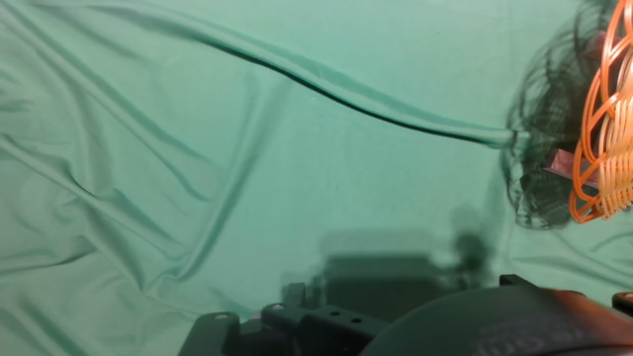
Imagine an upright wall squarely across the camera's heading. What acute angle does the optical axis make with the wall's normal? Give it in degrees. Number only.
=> 89
